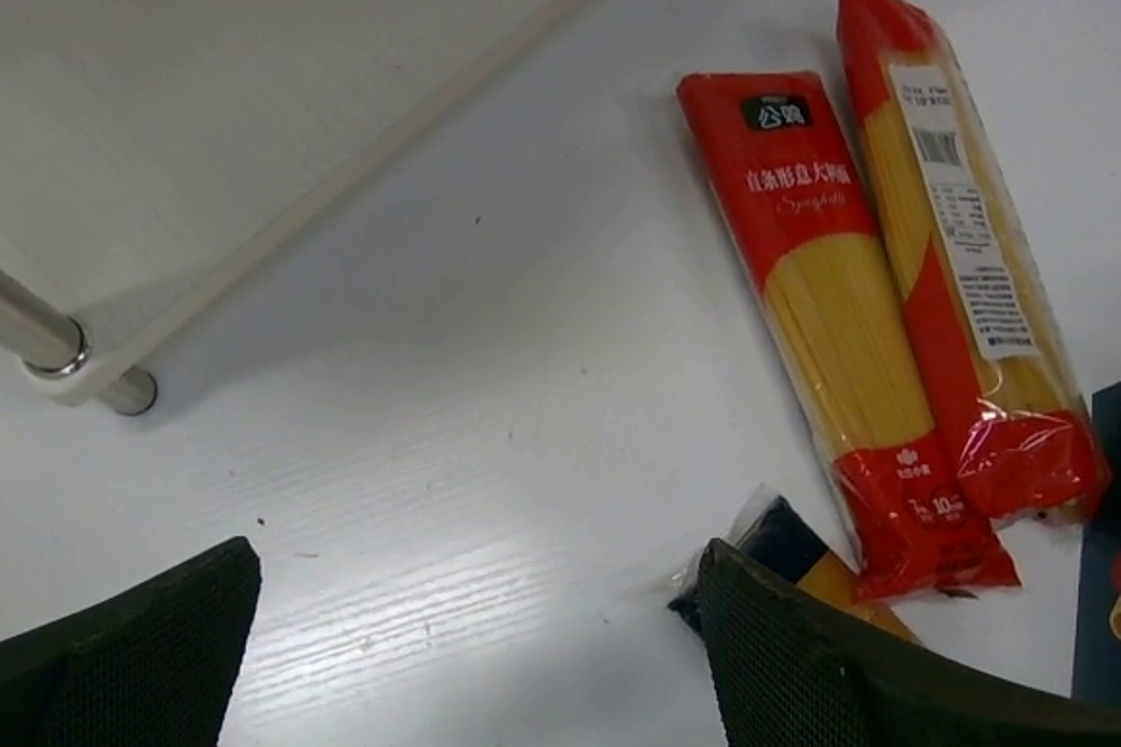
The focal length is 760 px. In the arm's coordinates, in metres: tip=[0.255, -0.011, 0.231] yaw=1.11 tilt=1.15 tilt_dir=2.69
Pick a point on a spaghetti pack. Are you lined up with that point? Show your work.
Spaghetti pack: at (785, 179)
Spot straight below the gripper: (499, 624)
Error right in the image ≈ 0.145 m
Error up in the image ≈ 0.221 m
Image right, in the arm's axes = (cos(yaw), sin(yaw)) = (cos(1.11), sin(1.11)) = (0.445, 0.896)
Image up, in the arm's axes = (-sin(yaw), cos(yaw)) = (-0.896, 0.445)
Move = error right × image right + error up × image up = 0.145 × (0.445, 0.896) + 0.221 × (-0.896, 0.445) = (-0.133, 0.228) m
Target = tip + move = (0.255, -0.011) + (-0.133, 0.228) = (0.122, 0.217) m
Distance to move = √((-0.133)² + 0.228²) = 0.264 m
Lined up (within 0.02 m)? 0.264 ≥ 0.02, so no
